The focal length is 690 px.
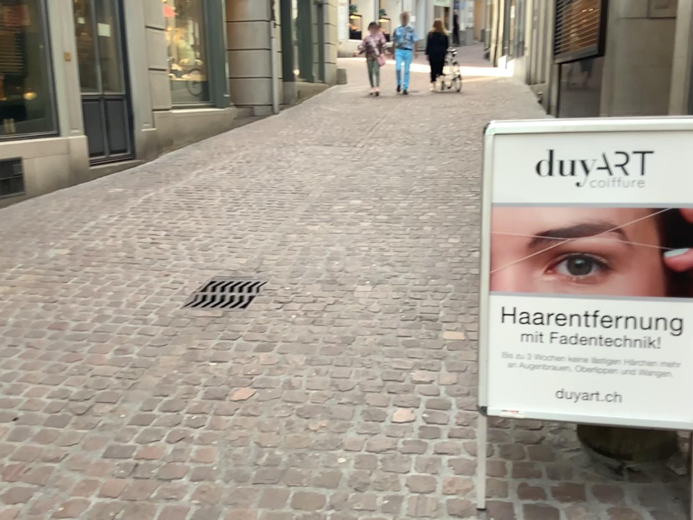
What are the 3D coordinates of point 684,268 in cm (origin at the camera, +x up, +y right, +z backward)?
(-3, 96, -199)

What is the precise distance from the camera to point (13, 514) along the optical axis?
7.27ft

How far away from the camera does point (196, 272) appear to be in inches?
174

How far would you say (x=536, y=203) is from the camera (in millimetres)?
2075

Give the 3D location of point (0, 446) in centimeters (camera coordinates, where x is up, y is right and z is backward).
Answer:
(-69, -128, -257)

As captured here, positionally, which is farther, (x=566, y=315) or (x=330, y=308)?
(x=330, y=308)

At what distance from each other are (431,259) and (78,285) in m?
2.21

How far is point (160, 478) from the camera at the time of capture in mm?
2356

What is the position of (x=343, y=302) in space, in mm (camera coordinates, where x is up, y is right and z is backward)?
(-231, -15, -3839)

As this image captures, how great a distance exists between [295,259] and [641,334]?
285 centimetres

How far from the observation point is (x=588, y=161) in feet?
6.71

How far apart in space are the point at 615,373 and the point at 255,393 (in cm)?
145

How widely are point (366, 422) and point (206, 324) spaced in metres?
1.29

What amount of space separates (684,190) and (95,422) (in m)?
2.23

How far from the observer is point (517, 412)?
2.09 metres

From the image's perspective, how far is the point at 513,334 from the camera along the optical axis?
209 centimetres

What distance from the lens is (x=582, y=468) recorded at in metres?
2.29

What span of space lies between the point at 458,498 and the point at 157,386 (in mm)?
1413

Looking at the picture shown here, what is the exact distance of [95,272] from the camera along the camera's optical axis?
175 inches
